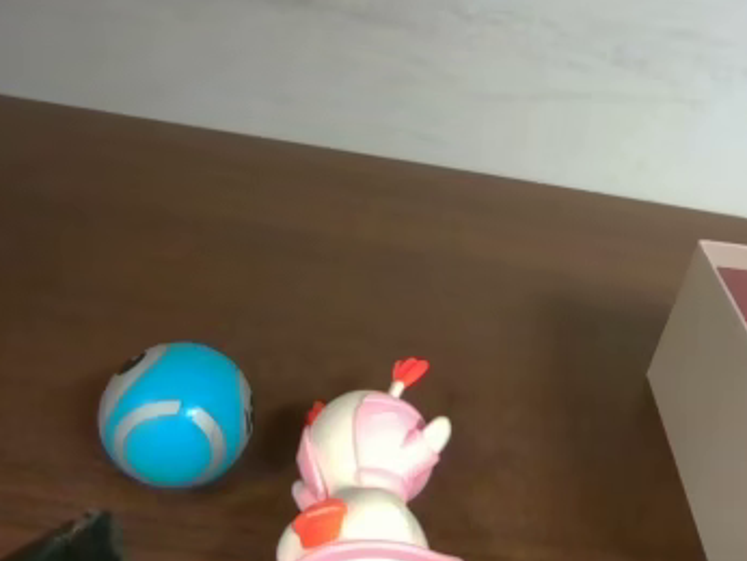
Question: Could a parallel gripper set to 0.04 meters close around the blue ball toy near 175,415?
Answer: nope

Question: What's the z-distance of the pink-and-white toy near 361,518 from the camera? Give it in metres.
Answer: 0.238 meters

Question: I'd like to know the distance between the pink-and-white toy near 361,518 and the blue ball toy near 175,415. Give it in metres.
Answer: 0.084 meters

